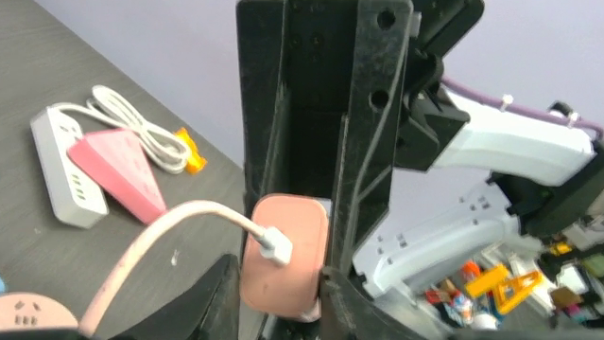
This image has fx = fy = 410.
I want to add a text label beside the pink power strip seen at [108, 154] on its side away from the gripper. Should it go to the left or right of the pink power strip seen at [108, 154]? left
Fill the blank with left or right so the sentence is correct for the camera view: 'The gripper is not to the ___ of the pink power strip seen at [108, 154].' left
